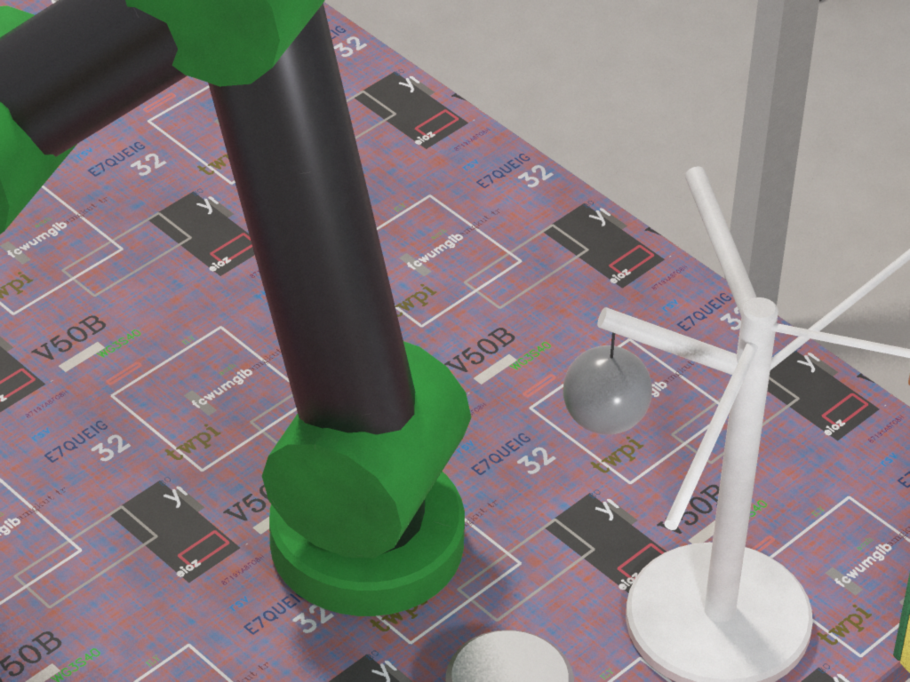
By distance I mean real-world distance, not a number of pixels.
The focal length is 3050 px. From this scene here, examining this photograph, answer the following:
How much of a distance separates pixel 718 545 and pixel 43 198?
65.8 centimetres

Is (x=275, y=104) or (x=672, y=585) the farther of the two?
(x=672, y=585)

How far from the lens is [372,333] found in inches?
77.20

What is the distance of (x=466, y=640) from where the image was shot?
2.08 meters

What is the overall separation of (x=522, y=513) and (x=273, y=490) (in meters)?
0.21

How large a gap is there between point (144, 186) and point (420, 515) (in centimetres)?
44.4

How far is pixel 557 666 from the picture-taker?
2.02 metres

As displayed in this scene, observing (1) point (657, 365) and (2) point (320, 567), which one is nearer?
(2) point (320, 567)

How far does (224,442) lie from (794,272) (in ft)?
5.19

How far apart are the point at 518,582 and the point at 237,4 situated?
534 mm

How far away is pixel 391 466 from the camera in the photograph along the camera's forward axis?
200.1 cm

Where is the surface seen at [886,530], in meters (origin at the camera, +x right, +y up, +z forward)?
(0.305, -0.134, 2.156)

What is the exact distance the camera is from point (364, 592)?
81.33 inches

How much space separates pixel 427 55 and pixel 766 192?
2.327ft

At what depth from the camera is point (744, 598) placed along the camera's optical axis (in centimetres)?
209.0

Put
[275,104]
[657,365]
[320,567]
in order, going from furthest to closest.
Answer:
[657,365]
[320,567]
[275,104]

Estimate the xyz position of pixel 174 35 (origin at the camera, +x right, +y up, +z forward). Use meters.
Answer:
(-0.165, 0.180, 1.798)

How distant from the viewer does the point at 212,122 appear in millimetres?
2447

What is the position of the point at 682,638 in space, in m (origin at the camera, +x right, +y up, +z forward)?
(0.154, -0.201, 2.064)

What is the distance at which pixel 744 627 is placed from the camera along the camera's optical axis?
81.57 inches

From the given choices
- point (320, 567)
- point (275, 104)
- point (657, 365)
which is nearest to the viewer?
point (275, 104)

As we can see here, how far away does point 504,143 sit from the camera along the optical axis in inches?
96.01

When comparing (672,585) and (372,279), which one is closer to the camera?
(372,279)
